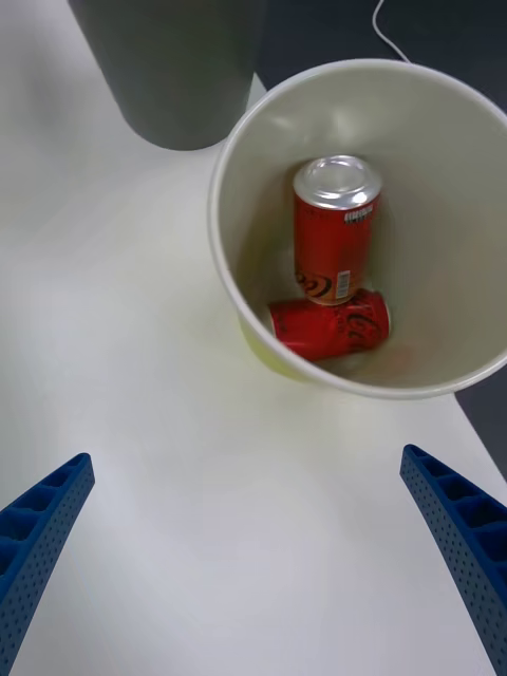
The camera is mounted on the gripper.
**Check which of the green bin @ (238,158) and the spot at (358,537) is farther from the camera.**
the spot at (358,537)

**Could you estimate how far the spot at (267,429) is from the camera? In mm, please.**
approximately 428 mm

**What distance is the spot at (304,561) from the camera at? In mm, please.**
approximately 407 mm

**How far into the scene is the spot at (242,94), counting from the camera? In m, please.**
approximately 0.439 m

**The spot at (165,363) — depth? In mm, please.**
approximately 434 mm

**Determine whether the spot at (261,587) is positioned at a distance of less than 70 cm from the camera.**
yep

